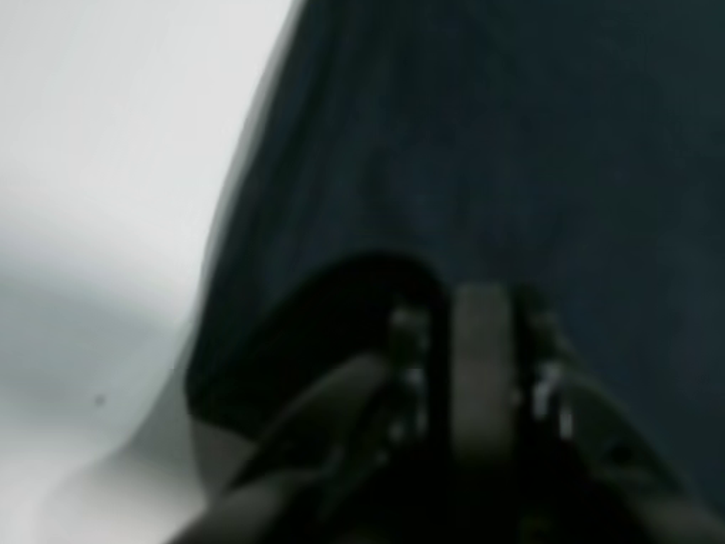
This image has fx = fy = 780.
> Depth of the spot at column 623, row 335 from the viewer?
23 cm
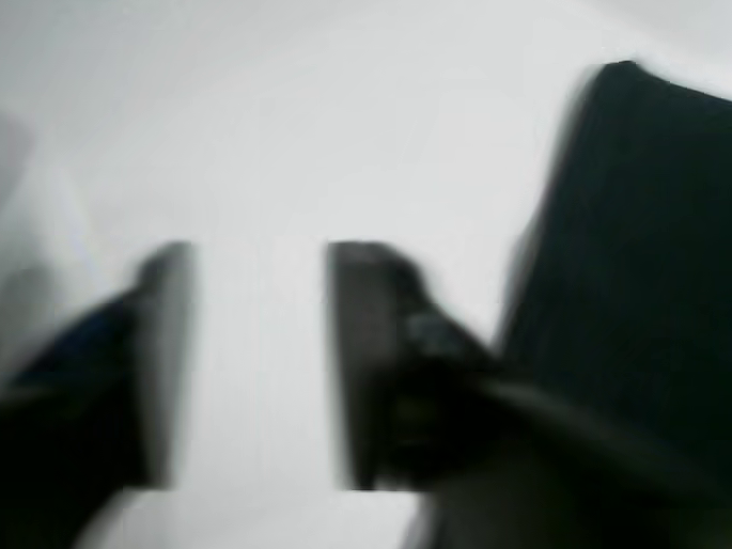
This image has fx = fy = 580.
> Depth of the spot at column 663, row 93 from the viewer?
33 cm
